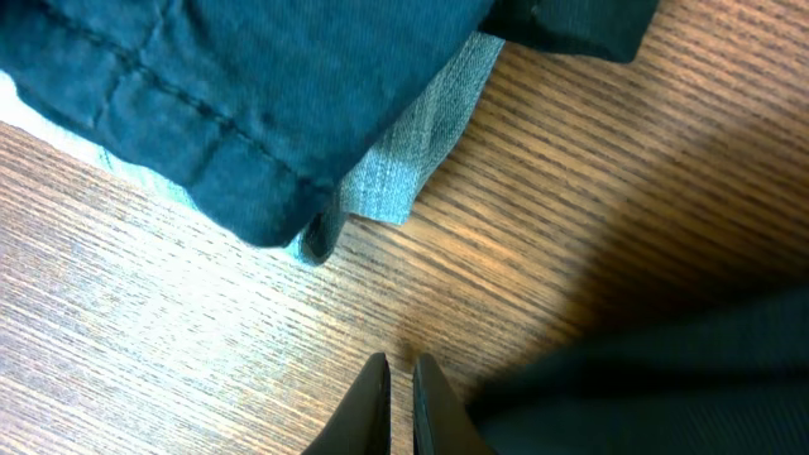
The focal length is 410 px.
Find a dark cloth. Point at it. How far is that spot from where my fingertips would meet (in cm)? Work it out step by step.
Where the fingertips would meet: pixel (401, 373), depth ≈ 9.5 cm
Dark cloth: pixel (585, 27), depth ≈ 5.2 cm
Forward = object depth - fingertip depth = 5.2 - 9.5 = -4.3 cm
Right of the fingertips ≈ 2.4 cm
Down from the fingertips ≈ -5.9 cm
Straight-line distance = sqrt(forward^2 + right^2 + down^2) = sqrt((-4.3)^2 + 2.4^2 + (-5.9)^2) = 7.7 cm
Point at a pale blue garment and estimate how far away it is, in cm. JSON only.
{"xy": [381, 187], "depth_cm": 7.5}
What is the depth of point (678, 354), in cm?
9.2
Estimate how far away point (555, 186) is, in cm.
8.8
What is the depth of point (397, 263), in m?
0.098
